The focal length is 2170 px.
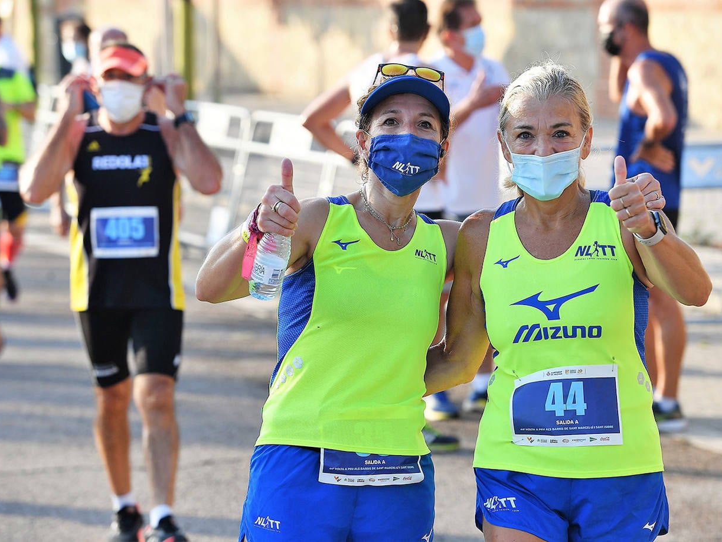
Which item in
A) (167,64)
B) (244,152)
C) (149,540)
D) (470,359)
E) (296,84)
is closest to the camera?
(470,359)

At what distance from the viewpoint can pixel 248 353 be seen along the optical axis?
686 inches

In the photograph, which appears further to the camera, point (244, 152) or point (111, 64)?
point (244, 152)

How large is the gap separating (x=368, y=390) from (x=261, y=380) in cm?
986

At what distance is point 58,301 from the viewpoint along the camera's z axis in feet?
68.9

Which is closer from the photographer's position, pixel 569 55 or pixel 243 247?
pixel 243 247

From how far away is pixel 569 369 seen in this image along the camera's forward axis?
6050 mm

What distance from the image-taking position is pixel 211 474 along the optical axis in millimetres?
12004

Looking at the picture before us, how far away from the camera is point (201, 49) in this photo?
6635cm

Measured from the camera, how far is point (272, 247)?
5.63 m

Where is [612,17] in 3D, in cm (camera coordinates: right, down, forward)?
(158, -159, 1367)

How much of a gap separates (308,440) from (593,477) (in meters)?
0.79

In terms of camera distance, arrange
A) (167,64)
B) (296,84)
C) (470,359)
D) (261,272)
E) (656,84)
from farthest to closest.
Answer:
(296,84), (167,64), (656,84), (470,359), (261,272)

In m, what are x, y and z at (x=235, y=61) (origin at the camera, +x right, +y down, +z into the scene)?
(-3.76, -6.26, 64.86)

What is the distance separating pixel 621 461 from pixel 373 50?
51569 millimetres

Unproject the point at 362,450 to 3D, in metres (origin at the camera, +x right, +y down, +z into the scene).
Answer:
(0.00, 0.49, 5.93)

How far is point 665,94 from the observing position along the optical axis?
1318cm

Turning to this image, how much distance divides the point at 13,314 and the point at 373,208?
1397 centimetres

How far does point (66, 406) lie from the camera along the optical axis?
14554mm

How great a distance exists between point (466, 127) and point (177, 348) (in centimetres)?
449

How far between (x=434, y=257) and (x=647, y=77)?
7.06 metres

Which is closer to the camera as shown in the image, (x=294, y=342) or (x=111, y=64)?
(x=294, y=342)

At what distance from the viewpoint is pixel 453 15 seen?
14.5m
